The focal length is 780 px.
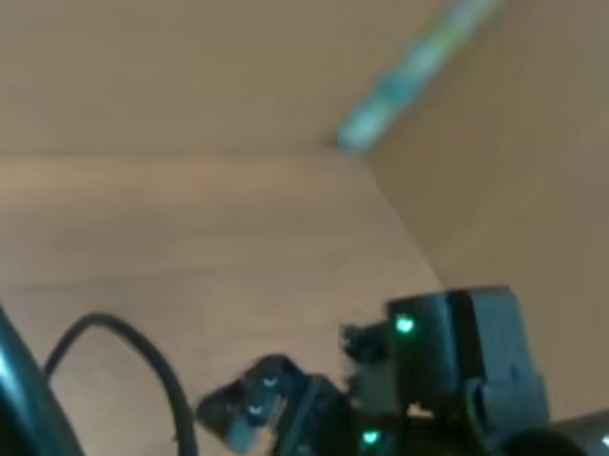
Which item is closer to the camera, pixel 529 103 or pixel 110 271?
pixel 110 271

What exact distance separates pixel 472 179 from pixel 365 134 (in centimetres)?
18.1

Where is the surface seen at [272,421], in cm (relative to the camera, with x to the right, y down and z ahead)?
(-2.1, 12.2, 48.4)

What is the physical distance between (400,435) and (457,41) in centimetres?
70.1

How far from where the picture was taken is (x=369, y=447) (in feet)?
1.507

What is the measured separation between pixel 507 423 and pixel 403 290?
628mm

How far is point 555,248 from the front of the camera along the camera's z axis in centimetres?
96.7

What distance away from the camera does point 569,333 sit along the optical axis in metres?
0.961

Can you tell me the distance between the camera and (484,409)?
0.411 meters

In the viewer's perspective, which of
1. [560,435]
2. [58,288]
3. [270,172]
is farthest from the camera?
[270,172]

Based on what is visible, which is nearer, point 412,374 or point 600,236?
point 412,374

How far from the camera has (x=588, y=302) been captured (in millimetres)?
942

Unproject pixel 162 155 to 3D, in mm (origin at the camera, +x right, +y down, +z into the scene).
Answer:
(-177, -89, 947)

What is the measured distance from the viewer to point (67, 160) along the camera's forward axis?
852 millimetres

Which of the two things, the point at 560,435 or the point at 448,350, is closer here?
the point at 560,435

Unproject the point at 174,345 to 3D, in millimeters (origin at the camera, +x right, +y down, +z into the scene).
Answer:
(-134, 120, 776)

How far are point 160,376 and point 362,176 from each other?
1.698ft

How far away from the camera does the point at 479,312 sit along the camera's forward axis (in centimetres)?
42.5

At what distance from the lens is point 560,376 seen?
3.189ft

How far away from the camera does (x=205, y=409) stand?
52.7 centimetres

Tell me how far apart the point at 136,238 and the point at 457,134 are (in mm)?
459

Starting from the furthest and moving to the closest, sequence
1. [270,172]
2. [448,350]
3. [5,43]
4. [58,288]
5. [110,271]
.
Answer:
[270,172] > [110,271] > [58,288] > [5,43] > [448,350]

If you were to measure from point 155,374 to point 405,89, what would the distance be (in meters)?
0.553
